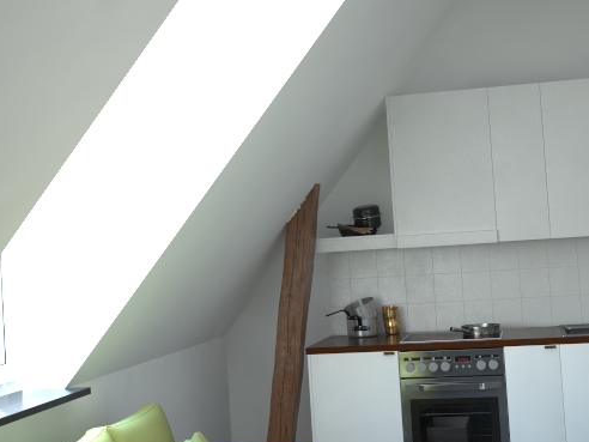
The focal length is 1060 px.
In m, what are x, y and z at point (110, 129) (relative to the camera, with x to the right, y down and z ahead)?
(-0.79, -0.39, 4.56)

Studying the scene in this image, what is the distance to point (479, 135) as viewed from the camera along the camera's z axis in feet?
20.3

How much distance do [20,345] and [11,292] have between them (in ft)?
0.80

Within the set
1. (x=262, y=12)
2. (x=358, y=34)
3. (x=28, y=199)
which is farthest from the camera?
(x=358, y=34)

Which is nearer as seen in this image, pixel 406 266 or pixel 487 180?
pixel 487 180

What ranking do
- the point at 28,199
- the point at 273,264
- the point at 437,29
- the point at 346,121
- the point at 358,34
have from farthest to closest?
the point at 273,264 > the point at 437,29 > the point at 346,121 > the point at 358,34 > the point at 28,199

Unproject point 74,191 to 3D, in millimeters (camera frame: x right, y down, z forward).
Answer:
(-949, -130, 4589)

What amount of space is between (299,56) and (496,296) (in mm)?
2806

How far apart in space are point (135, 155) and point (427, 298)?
2.77 m

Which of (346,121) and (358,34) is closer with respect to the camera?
(358,34)

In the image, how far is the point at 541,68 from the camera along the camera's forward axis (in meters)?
6.58

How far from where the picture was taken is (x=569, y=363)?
5.80 metres

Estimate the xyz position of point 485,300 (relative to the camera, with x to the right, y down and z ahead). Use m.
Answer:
(1.19, 0.49, 6.64)

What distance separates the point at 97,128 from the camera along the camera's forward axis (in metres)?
4.57

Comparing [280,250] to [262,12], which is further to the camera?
[280,250]

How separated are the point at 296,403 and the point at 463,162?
5.68ft

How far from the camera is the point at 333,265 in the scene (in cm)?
685

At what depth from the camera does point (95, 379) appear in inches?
193

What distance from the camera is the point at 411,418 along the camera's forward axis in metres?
5.99

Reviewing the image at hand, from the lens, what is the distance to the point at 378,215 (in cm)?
657

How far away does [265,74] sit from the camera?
4.41m

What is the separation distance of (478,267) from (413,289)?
0.43 meters

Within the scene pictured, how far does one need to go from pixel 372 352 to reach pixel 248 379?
1.23m
